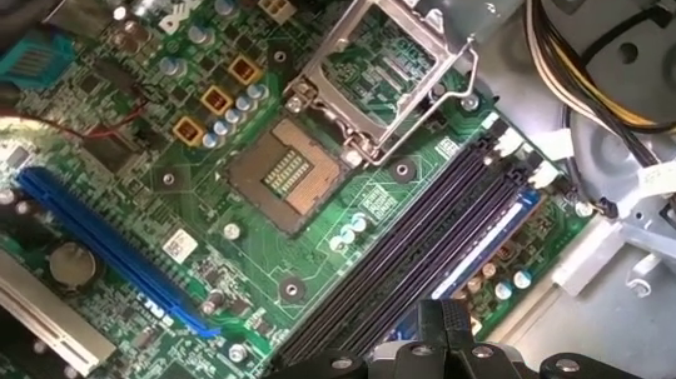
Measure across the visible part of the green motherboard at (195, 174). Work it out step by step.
True size ≈ 15.4 cm
Edges: (73, 63), (326, 293)
Size in pixels = √((326 − 73)² + (293 − 63)²) = 342 px
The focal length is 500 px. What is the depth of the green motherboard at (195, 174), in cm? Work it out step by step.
Distance = focal length × true size / size in pixels = 500 × 15.4 / 342 = 22.5 cm
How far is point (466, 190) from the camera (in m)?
0.221
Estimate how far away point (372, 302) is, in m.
0.222
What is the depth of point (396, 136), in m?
0.223
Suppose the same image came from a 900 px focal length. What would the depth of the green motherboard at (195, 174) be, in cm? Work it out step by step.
Distance = focal length × true size / size in pixels = 900 × 15.4 / 342 = 40.5 cm
